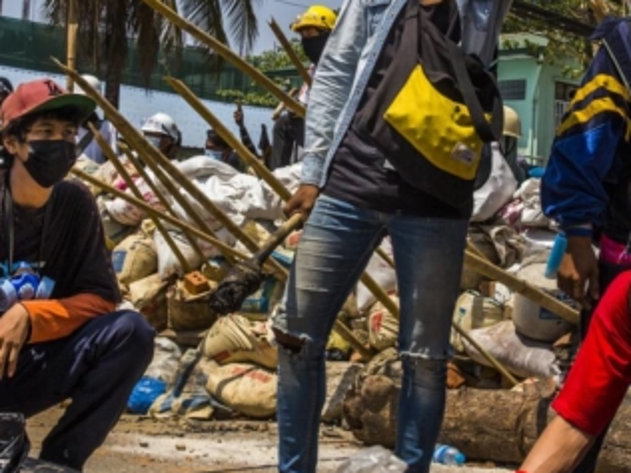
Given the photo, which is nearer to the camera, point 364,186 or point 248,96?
point 364,186

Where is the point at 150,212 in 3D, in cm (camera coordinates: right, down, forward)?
(-87, -13, 725)

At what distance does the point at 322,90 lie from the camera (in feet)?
13.0

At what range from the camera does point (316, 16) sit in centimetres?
791

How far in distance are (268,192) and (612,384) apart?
6639 millimetres

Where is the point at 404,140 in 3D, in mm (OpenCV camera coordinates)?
(237, -256, 3627)

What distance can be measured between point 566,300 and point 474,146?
9.88 feet

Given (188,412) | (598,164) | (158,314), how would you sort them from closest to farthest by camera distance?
1. (598,164)
2. (188,412)
3. (158,314)

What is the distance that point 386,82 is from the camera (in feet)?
12.2

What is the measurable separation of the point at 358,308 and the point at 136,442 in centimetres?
205

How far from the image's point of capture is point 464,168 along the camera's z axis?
3648mm

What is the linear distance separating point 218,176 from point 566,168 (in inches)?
249

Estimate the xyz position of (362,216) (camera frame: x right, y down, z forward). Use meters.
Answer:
(0.13, -0.06, 3.77)

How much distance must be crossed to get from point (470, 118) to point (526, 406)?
2345 mm

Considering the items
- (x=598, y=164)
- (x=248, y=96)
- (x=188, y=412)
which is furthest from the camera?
(x=248, y=96)

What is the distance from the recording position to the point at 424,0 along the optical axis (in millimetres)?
3915

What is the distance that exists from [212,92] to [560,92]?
8.99 meters

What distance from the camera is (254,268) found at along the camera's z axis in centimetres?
436

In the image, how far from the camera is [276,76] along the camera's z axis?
29697mm

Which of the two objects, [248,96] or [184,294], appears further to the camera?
[248,96]

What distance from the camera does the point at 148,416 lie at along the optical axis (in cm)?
721

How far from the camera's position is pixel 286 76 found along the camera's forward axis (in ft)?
97.8

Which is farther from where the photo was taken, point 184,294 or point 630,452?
point 184,294
